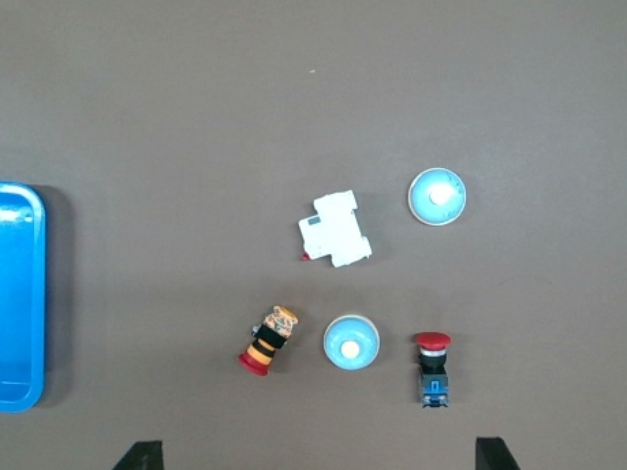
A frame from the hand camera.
1. How much distance separates the camera from the surface at (385, 267)?
I'd say 60.3 centimetres.
2. Let me check the distance from the surface at (368, 469) to the surface at (462, 104).
Looks like 43.7 centimetres.
3. How far is the surface at (462, 104) from me, looking through this camera?
Depth: 58.7 centimetres.
4. Could you check if the surface at (525, 44) is closer to the camera than 27 centimetres?
No.
5. Guess how far the surface at (368, 469) is from the lens.
The camera is 61.2 centimetres from the surface at (368, 469).
